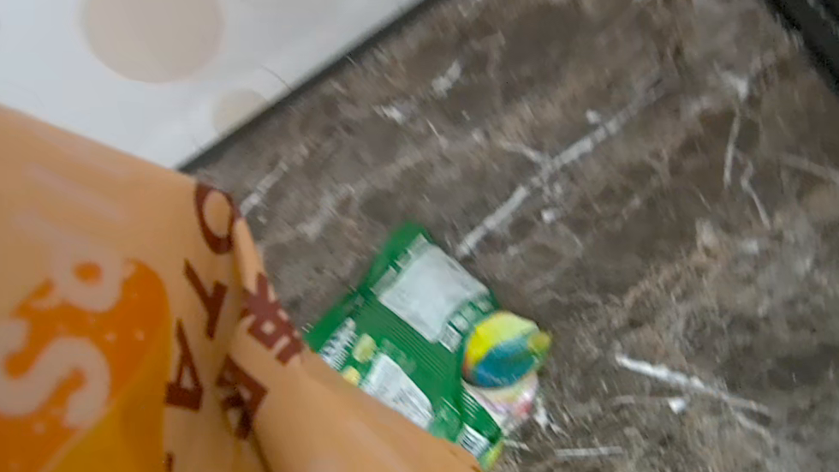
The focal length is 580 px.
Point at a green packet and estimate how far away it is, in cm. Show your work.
Position in the image: (388, 335)
Opposite edges: (358, 281), (517, 421)
Size in pixels = √((517 − 358)² + (421 − 281)²) = 212 px
Physical size ≈ 14.3 cm
Depth = focal length × physical size / size in pixels = 580 × 14.3 / 212 = 39.1 cm
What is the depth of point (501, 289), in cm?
39.7
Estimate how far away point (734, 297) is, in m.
0.34
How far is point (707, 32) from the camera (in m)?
0.38
